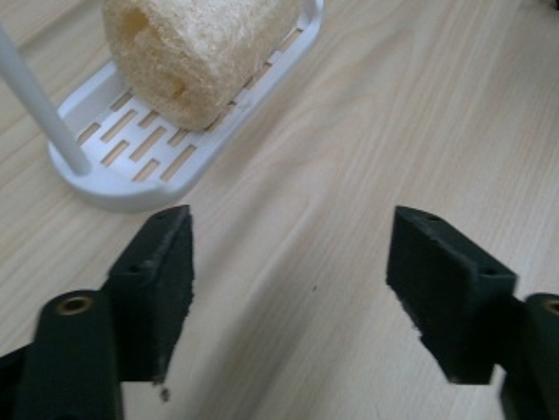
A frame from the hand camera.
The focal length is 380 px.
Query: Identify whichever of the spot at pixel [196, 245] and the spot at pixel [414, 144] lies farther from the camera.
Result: The spot at pixel [414, 144].
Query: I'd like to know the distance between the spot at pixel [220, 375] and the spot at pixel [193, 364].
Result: Approximately 1 centimeter.
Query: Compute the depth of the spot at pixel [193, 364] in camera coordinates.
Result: Approximately 14 centimeters.
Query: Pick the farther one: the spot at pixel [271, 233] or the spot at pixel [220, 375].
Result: The spot at pixel [271, 233].
